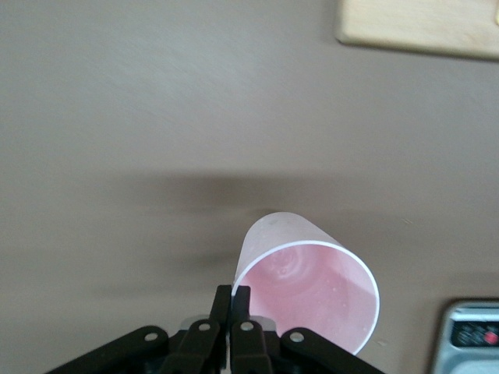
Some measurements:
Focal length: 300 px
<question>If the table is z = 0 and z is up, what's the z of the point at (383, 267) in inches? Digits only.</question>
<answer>0.0</answer>
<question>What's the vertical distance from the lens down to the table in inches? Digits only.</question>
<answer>10.1</answer>
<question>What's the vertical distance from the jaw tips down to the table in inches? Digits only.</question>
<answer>4.3</answer>
